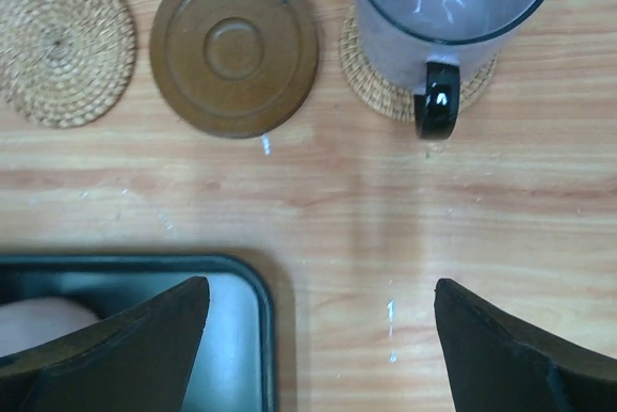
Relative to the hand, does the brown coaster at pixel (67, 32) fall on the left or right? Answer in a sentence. The answer is left.
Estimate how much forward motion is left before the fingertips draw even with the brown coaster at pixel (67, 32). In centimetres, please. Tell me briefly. About 19.8 cm along the axis.
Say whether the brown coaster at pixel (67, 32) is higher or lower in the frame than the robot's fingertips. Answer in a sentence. In the frame, the brown coaster at pixel (67, 32) appears higher than the robot's fingertips.
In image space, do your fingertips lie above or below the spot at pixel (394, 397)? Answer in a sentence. In the camera image, the fingertips are above the spot at pixel (394, 397).
